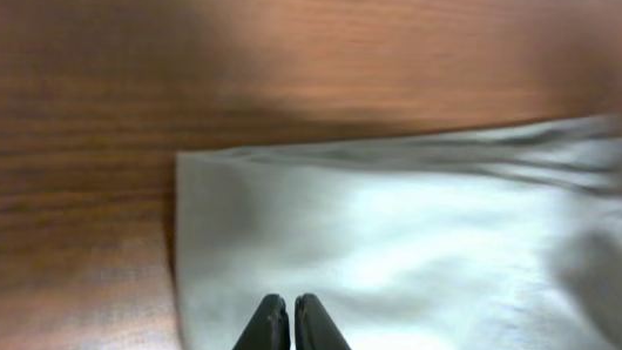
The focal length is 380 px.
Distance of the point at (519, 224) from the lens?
Somewhere near 21.4 centimetres.
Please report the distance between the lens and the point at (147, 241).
It's roughly 12.6 centimetres from the lens.
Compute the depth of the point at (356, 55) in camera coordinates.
Approximately 17.3 centimetres.
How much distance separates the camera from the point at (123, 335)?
Around 12.1 centimetres.
